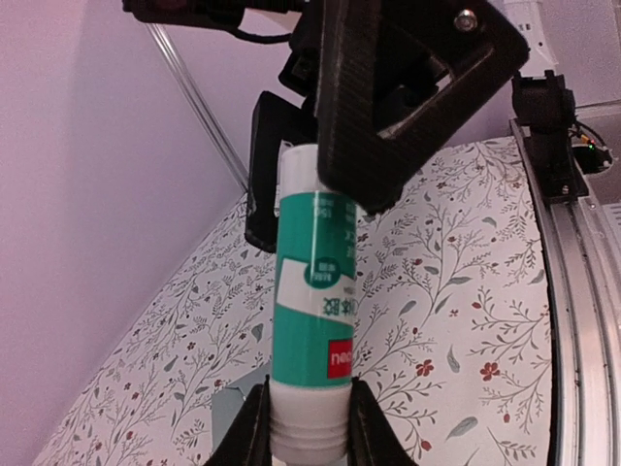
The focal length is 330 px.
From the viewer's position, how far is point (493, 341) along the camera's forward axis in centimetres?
26.6

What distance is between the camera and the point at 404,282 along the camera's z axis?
0.387m

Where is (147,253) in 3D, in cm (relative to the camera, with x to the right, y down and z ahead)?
(-36.3, 5.7, 69.3)

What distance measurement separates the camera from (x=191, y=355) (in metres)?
0.450

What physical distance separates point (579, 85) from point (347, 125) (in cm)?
74.8

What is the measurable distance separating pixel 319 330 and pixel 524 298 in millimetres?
300

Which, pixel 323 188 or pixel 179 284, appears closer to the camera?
pixel 323 188

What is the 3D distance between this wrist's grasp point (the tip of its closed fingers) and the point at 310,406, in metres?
0.021

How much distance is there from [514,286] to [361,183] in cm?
32.2

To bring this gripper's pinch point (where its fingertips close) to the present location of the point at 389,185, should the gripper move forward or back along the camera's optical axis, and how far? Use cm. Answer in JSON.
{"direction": "back", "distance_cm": 2.8}

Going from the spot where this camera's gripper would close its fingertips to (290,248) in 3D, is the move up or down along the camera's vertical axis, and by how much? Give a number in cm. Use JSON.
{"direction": "up", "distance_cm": 4.7}

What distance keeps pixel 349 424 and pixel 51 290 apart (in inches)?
26.05

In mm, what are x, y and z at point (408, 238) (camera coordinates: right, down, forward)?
(142, 14, 448)

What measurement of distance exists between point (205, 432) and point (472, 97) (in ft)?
1.320

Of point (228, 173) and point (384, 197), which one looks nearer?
point (384, 197)

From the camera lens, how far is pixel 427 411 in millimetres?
246

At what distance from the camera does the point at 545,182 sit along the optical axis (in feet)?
1.242

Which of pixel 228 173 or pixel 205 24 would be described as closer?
pixel 205 24

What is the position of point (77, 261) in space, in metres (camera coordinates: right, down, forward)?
(-0.463, 0.066, 0.553)

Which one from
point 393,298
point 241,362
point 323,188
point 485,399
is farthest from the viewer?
point 241,362

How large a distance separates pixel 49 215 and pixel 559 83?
2.829 feet

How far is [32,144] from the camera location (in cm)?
48.9

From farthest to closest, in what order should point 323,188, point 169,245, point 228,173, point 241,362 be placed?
1. point 228,173
2. point 169,245
3. point 241,362
4. point 323,188

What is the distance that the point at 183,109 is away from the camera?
0.826m

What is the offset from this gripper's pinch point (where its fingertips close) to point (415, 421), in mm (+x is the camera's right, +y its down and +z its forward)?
(93, 115, 149)

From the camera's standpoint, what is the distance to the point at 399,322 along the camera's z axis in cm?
34.2

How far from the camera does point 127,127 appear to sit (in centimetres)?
68.2
